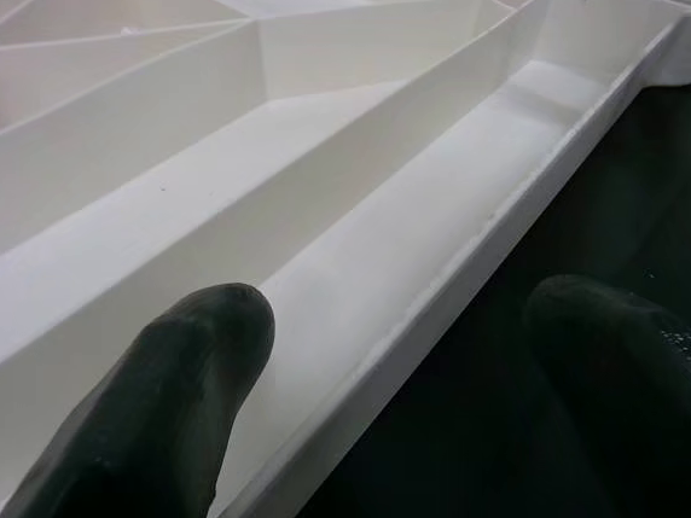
Can you tell me which is farther away, pixel (344,459) or pixel (371,129)?
=> pixel (371,129)
How far off is pixel (228,110) from whoever took this picture, in mm?
=> ~198 mm
Calculate the distance from pixel (371,129) to pixel (141,73). Answer in mm.
=> ~74 mm
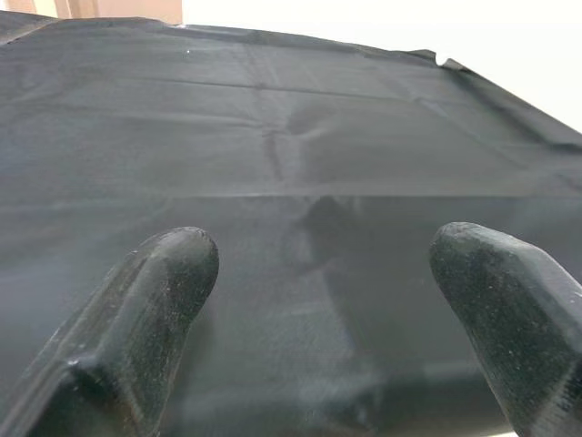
Can you tell me which is farther away, pixel (207,205) or pixel (349,351)?
=> pixel (207,205)
How far off is pixel (498,205) from whoever took this picture, in mm?
=> ~271 mm
Calculate the distance from pixel (507,336) to pixel (207,205). Answer in mm.
=> ~178 mm
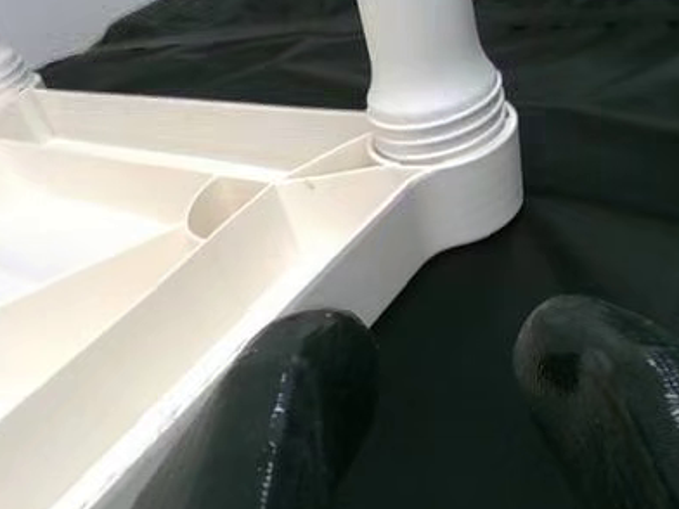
Can you tell me which is farther away, pixel (279,257) or pixel (208,156)?
=> pixel (208,156)
How far off is pixel (35,116) from whoever took this picture, in mm?
=> ~436 mm
Calculate the distance from pixel (430,177) to pixel (35,116). Answer in mm.
=> ~292 mm
